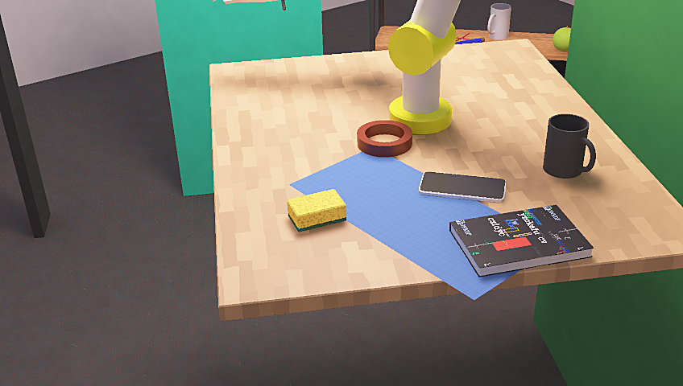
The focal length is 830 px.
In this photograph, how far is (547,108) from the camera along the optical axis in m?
1.727

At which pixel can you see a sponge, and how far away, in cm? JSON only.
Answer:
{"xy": [316, 210], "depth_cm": 136.1}

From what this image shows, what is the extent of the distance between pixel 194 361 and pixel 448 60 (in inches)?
46.24

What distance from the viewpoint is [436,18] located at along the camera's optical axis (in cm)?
152.5

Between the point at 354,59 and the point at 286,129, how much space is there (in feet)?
1.239

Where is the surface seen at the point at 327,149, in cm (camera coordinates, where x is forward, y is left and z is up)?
(160.0, 2.7, 8.3)

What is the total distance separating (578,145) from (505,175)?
138mm

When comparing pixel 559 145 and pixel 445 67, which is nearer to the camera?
pixel 559 145

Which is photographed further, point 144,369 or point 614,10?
point 144,369

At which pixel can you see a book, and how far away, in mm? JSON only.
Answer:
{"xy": [519, 240], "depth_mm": 1300}

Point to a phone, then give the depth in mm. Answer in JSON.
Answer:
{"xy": [462, 186], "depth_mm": 1458}

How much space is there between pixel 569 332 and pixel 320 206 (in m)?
1.184

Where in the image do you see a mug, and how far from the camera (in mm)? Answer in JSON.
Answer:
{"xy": [567, 146], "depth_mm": 1456}

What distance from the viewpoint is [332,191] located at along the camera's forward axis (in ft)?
4.620

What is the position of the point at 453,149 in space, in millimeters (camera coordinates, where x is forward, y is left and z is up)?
(1589, -213, 82)

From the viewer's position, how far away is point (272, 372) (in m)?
2.409

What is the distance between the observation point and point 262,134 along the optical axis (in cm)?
165.9

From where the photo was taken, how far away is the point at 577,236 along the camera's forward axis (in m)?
1.308

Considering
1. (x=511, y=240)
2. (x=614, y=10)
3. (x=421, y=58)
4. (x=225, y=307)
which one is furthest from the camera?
(x=614, y=10)

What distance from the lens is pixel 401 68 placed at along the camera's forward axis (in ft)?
5.223

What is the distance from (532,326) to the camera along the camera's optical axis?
8.377 ft
